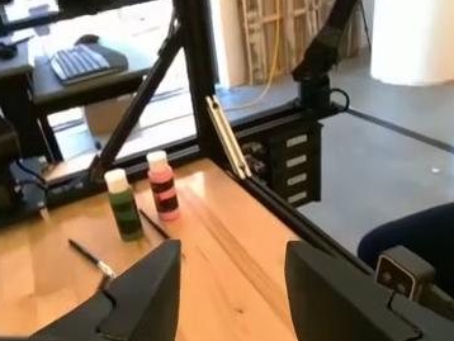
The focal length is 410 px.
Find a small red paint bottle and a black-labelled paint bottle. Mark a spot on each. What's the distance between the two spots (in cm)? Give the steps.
Small red paint bottle: pixel (160, 171), depth ≈ 56.7 cm
Black-labelled paint bottle: pixel (121, 193), depth ≈ 53.8 cm
Difference across the image ≈ 5.7 cm
Depth difference = 56.7 − 53.8 = 2.9 cm
Total distance = √(difference across the image² + depth difference²) = √(5.7² + 2.9²) = 6.4 cm
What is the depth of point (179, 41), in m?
0.65
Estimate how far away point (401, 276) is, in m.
0.38
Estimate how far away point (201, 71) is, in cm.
67.4
